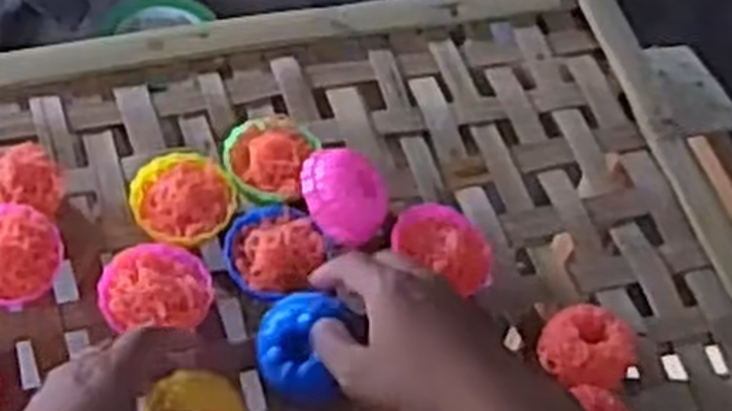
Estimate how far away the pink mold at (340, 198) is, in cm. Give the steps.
Endpoints: (345, 147), (345, 249)
Actual size ~ 6.1 cm
Size in pixels = 249 - 147 = 102 px
Focal length ~ 1090 px
Depth = focal length * actual size / size in pixels = 1090 * 6.1 / 102 = 65.2 cm
